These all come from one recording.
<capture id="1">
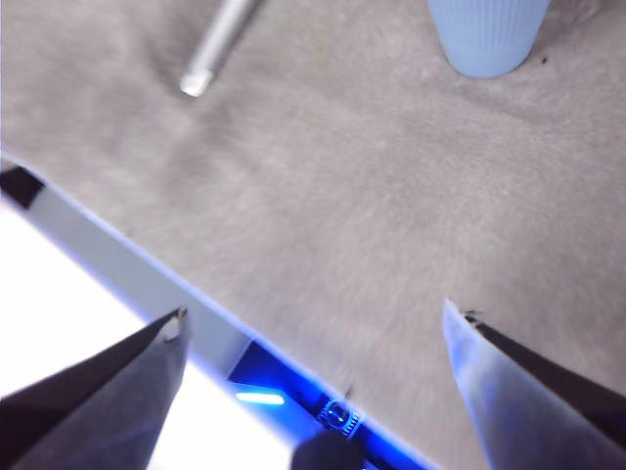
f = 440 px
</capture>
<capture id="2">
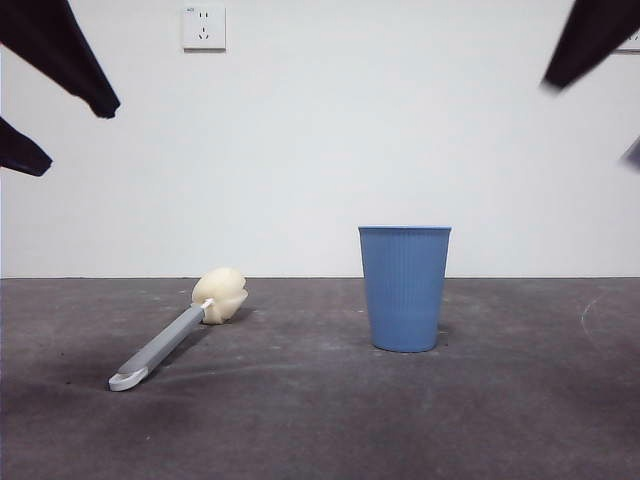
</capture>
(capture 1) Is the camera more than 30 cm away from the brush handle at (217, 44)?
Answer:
yes
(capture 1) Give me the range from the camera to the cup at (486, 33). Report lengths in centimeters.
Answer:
Roughly 24.4 cm from the viewpoint.
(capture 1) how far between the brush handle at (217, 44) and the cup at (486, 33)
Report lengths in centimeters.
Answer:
It comes to 23.1 cm.
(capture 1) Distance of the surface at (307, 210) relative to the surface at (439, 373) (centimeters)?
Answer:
Looks like 13.9 cm.
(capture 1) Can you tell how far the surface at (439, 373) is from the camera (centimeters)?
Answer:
26.0 cm from the camera.
